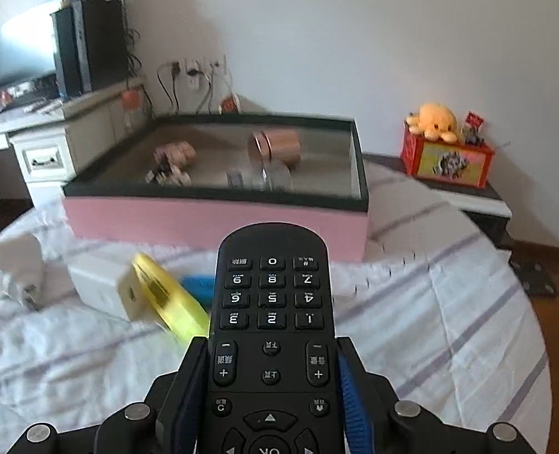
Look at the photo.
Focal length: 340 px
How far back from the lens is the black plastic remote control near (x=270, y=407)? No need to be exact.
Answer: Approximately 0.09 m
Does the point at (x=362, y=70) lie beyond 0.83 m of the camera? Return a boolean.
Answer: True
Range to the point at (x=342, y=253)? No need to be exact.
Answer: Approximately 0.26 m
